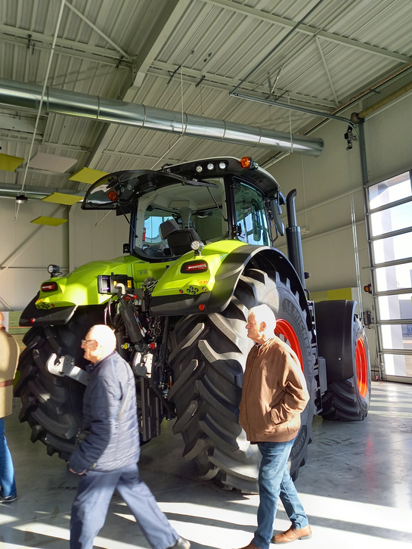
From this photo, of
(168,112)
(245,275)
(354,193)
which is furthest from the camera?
(354,193)

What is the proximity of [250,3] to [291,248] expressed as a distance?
4.30 meters

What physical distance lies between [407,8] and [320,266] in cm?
587

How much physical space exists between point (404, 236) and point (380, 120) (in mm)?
2569

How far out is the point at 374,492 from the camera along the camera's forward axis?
3.06m

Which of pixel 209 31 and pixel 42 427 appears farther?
pixel 209 31

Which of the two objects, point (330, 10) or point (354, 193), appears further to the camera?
point (354, 193)

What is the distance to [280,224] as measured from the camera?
14.5ft

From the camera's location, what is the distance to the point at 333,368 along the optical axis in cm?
487

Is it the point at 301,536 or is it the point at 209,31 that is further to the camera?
the point at 209,31

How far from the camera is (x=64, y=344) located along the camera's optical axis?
3491 mm

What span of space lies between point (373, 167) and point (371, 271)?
2285 millimetres

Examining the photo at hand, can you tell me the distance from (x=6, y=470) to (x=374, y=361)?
822 cm

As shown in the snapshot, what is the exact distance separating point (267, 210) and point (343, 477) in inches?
99.3

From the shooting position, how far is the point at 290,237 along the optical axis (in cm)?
472

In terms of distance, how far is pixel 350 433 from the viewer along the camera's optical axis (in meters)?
4.67

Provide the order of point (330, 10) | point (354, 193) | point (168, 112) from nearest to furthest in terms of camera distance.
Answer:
point (330, 10) < point (168, 112) < point (354, 193)

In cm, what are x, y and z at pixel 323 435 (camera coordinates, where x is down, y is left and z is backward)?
(173, -127, -464)

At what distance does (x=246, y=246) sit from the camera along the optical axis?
318 cm

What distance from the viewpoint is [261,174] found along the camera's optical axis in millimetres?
3854

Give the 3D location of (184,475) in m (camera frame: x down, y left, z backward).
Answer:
(1.67, 0.18, -3.59)

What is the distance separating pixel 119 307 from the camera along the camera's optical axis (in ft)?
10.4

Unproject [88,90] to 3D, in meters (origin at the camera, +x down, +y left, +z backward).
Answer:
(-3.79, 2.41, -8.75)
